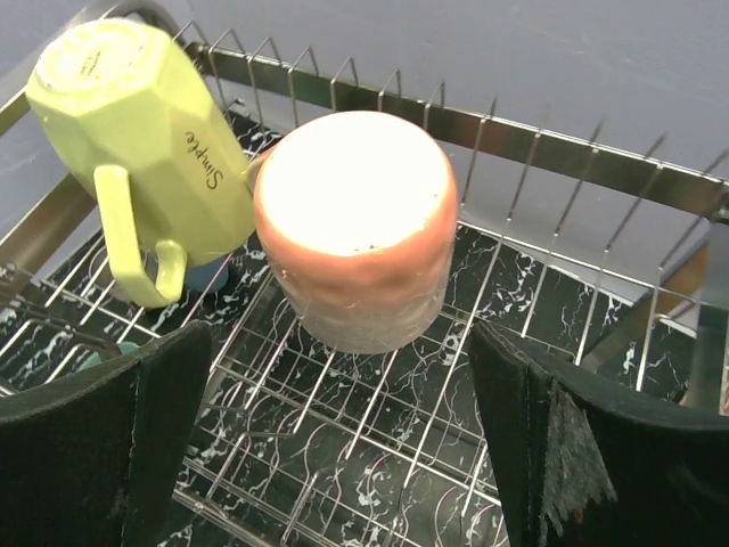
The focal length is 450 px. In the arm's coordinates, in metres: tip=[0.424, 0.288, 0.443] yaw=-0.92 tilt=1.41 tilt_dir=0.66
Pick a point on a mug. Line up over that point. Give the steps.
Mug: at (128, 113)
Going straight down, the gripper lands at: (386, 475)
Offset right in the image ≈ -0.087 m
Offset up in the image ≈ 0.091 m
Image right, in the arm's axes = (cos(yaw), sin(yaw)) = (cos(-0.92), sin(-0.92)) = (0.606, -0.796)
Image up, in the arm's axes = (-sin(yaw), cos(yaw)) = (0.796, 0.606)
Move = offset right × image right + offset up × image up = -0.087 × (0.606, -0.796) + 0.091 × (0.796, 0.606) = (0.020, 0.124) m
New position = tip + move = (0.424, 0.288) + (0.020, 0.124) = (0.444, 0.412) m
Distance to move = √(0.020² + 0.124²) = 0.126 m
Already lined up (within 0.02 m)? 0.126 ≥ 0.02, so no
